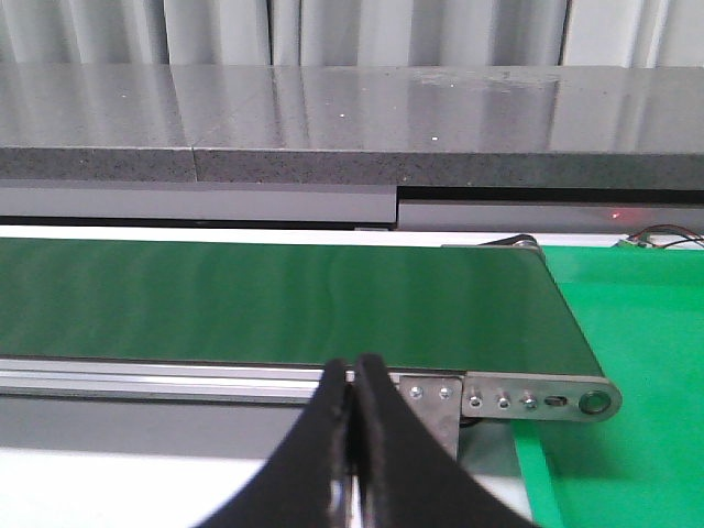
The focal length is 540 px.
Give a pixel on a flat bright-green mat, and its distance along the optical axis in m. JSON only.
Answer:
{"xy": [638, 364], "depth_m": 0.400}

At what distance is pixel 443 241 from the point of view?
59.7 cm

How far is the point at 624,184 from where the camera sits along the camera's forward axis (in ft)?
1.87

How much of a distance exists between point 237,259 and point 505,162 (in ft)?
1.02

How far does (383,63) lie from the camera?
111.9 centimetres

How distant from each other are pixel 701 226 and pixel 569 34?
1.992 ft

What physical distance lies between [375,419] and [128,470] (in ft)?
0.96

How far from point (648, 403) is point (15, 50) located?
1284mm

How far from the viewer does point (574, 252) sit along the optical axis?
50.0 cm

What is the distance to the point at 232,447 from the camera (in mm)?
341

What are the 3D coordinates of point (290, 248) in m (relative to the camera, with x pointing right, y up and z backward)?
(-0.046, 0.003, -0.428)

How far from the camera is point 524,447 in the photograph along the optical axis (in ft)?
0.99

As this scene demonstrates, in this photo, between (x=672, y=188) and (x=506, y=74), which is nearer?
(x=672, y=188)

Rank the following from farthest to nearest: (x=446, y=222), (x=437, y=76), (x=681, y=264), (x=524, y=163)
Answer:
(x=437, y=76) > (x=446, y=222) > (x=524, y=163) > (x=681, y=264)

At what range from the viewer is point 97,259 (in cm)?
41.4

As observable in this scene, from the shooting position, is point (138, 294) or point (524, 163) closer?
point (138, 294)

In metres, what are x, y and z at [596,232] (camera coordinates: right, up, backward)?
(0.279, 0.021, -0.614)

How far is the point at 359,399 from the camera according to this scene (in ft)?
0.30
